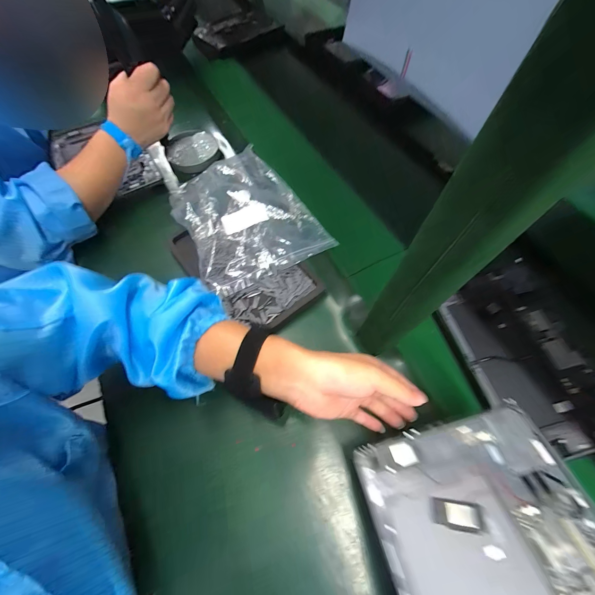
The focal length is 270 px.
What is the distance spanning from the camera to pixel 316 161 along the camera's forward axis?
102.5 cm

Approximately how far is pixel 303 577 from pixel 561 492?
25.6 cm

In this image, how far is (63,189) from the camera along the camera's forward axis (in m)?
0.392

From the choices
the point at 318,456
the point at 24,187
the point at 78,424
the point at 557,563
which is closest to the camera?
the point at 557,563

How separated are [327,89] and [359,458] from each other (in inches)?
35.54

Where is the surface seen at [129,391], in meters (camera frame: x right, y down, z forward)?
(-0.225, 0.126, 0.361)

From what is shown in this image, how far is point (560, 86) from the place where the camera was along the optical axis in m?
0.106

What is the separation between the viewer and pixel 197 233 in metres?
0.466

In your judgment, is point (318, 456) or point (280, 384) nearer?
point (280, 384)

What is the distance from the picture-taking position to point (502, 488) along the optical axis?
0.231 meters

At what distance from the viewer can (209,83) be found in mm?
801

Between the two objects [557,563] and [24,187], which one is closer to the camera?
[557,563]

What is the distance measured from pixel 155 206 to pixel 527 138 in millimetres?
542

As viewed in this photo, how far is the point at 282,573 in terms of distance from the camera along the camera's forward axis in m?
0.285

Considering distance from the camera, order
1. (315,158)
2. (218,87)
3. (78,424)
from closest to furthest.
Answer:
(78,424) → (218,87) → (315,158)

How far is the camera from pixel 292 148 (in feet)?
3.144

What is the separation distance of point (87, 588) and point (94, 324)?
0.196 meters

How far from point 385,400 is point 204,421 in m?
0.244

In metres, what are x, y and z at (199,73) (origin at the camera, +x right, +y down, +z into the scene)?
(-0.286, -0.649, 0.784)

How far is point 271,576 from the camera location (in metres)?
0.284

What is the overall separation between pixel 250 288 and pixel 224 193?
0.614 feet

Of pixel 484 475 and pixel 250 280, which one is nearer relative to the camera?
pixel 484 475

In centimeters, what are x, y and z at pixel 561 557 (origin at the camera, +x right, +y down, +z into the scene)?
(19.7, 19.4, 20.2)
